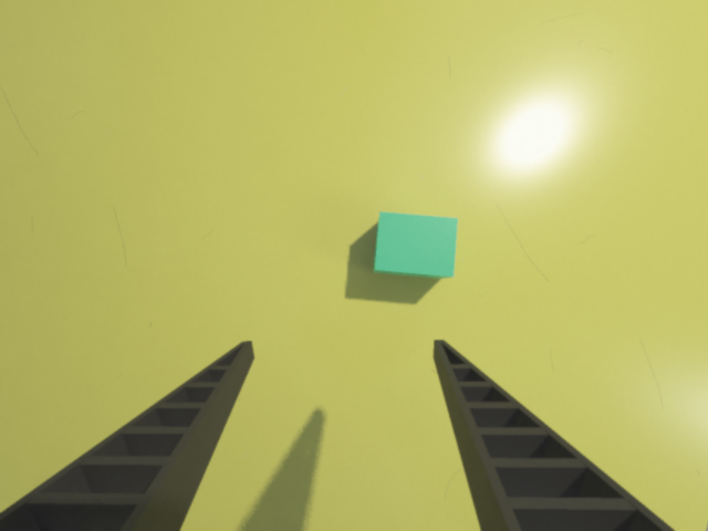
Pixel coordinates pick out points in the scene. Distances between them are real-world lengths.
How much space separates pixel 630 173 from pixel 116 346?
0.362 metres

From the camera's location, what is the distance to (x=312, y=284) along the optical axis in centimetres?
22.1

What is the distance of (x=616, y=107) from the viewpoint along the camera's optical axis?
0.736 ft

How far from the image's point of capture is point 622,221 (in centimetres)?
21.9

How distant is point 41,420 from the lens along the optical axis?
0.722 feet

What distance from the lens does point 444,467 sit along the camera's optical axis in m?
0.210

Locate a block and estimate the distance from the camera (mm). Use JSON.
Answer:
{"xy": [415, 245], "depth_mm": 192}

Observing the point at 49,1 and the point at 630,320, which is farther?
the point at 49,1

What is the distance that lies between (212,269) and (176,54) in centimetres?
15.7

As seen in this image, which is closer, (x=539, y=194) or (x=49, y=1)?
(x=539, y=194)

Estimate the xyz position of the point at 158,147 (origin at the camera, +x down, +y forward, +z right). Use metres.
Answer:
(-0.082, 0.232, -0.137)

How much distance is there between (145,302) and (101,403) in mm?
72

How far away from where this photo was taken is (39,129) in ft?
0.771

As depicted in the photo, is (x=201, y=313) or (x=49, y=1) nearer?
(x=201, y=313)

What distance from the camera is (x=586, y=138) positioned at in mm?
223

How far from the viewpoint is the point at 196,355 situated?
8.67 inches

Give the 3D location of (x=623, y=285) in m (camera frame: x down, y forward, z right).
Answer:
(0.013, 0.215, 0.175)

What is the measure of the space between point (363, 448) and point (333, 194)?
168 millimetres
